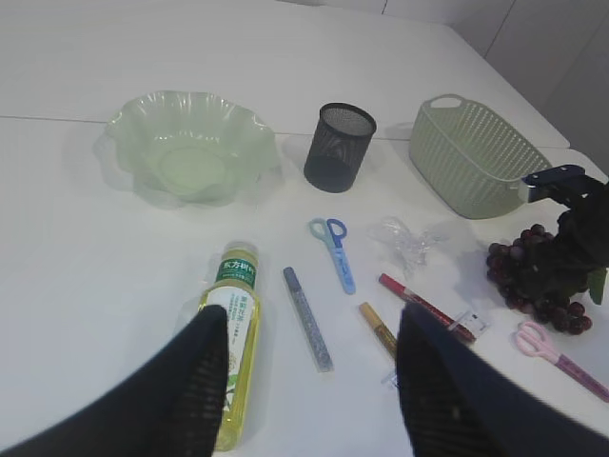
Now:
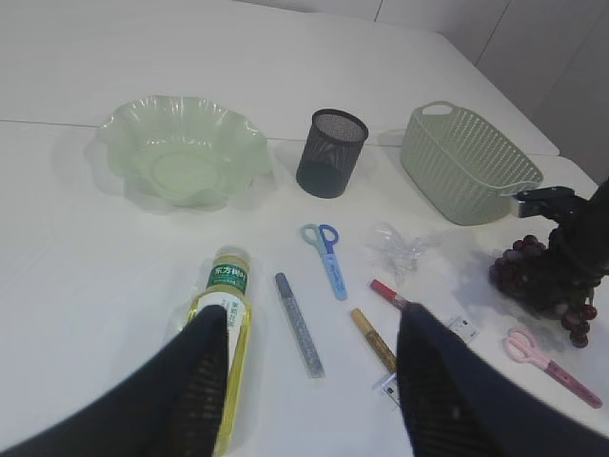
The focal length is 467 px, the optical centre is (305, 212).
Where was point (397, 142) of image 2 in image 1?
[405, 135]
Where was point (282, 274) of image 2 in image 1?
[290, 268]
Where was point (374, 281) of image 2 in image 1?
[382, 275]
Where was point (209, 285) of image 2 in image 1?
[218, 279]
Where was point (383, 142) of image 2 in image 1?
[391, 136]
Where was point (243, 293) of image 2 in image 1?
[252, 287]
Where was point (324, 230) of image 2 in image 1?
[332, 225]
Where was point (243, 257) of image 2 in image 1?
[251, 252]
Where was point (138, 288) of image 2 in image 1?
[147, 283]
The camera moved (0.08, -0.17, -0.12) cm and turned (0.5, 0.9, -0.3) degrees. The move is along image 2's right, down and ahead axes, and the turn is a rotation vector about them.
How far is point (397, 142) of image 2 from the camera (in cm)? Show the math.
Match in image 1: (405, 135)
Lens distortion: small
With the camera's turn undone = (405, 135) rotated by (-0.5, -0.9, 0.3) degrees = (398, 140)
Disparity in y = 140 - 142 = -2 px, too small to triangulate
Depth ≈ 86.1 cm
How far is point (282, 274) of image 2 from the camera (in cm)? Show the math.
Match in image 1: (290, 268)
Lens distortion: small
With the camera's turn undone = (290, 268) rotated by (-0.5, -0.9, 0.3) degrees = (282, 272)
Disparity in y = 272 - 274 = -2 px, too small to triangulate
Depth ≈ 55.0 cm
